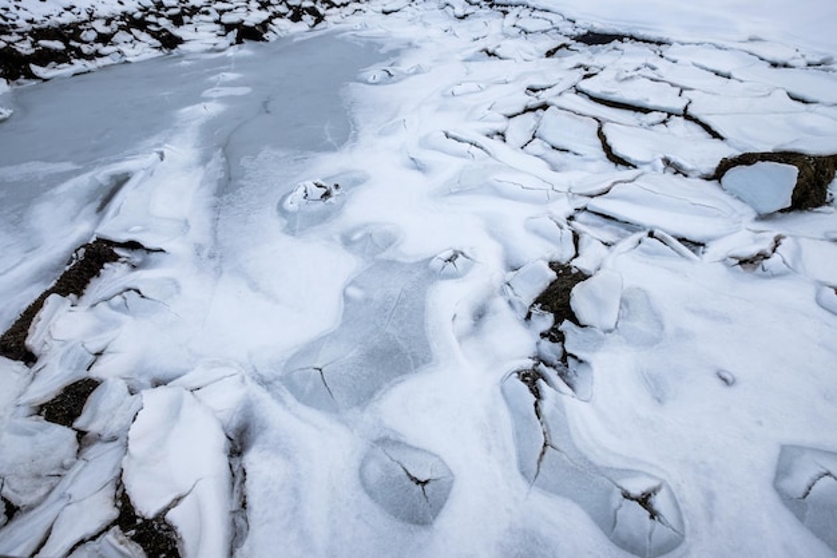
Q: Let me know the length of the ice chunk at (674, 206). Report lengths in cm.
A: 155 cm
Q: Quick one: depth of the ice chunk at (674, 206) in cm?
A: 476 cm
